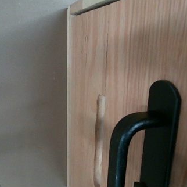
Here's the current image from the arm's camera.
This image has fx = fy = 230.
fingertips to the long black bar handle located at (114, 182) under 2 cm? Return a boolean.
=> False
